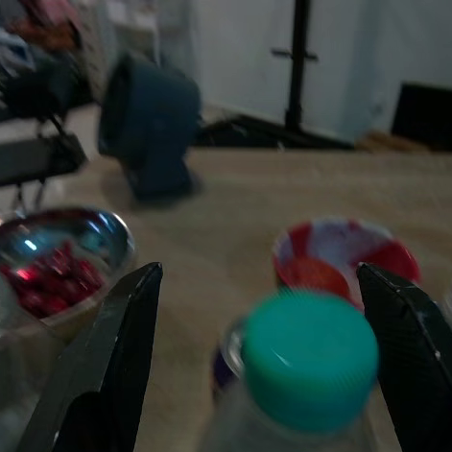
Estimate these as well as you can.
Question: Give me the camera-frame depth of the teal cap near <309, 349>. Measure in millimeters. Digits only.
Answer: 79

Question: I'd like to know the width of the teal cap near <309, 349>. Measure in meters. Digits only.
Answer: 0.028

